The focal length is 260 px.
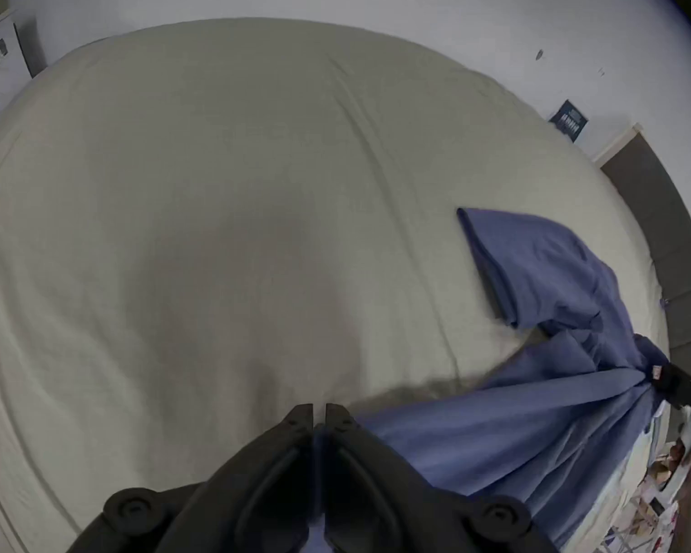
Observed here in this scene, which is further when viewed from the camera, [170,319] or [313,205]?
[313,205]

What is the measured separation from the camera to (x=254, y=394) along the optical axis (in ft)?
0.376

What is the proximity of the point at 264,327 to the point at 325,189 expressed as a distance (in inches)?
4.11

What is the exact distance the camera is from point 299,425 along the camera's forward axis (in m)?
0.085

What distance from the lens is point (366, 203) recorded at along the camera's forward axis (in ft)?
0.593

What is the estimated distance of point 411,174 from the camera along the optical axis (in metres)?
0.209

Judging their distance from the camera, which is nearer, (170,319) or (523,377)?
(170,319)

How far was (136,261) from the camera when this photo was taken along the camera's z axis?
0.121 metres

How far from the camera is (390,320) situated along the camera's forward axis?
151 mm

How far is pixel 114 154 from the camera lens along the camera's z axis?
0.145 meters

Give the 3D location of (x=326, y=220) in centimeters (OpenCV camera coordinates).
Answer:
(-1.2, -3.7, 16.6)

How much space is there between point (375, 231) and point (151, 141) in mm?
200

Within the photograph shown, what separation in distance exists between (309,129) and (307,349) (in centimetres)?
18.1

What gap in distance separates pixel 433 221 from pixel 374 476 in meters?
0.178

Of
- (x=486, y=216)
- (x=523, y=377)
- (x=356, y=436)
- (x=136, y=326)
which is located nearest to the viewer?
(x=356, y=436)

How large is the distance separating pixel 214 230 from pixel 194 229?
1.3 centimetres

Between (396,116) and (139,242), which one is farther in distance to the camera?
(396,116)

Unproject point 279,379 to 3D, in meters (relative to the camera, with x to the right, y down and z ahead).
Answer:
(-0.033, 0.052, 0.121)

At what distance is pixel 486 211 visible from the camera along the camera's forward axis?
22.1cm

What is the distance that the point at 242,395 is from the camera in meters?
0.113

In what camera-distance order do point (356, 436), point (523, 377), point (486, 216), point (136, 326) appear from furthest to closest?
point (486, 216) > point (523, 377) > point (136, 326) > point (356, 436)

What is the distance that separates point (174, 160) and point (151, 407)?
17.2 cm

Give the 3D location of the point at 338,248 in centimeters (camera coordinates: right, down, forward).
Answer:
(-0.5, -1.7, 16.0)
